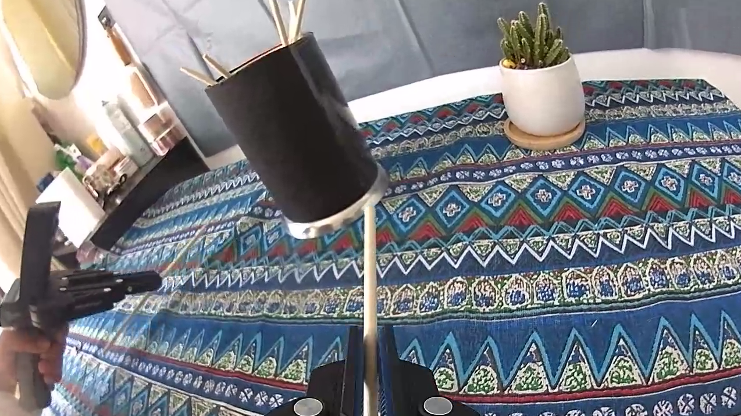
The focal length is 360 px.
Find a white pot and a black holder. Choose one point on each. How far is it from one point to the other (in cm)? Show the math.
White pot: pixel (542, 99), depth ≈ 25.2 cm
Black holder: pixel (281, 104), depth ≈ 25.5 cm
Gap across the image ≈ 21.3 cm
Depth gap = 25.5 − 25.2 = 0.3 cm
Total distance = √(gap across the image² + depth gap²) = √(21.3² + 0.3²) = 21.3 cm
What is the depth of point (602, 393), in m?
0.132
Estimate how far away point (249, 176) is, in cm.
52.5
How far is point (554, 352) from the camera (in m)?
0.160
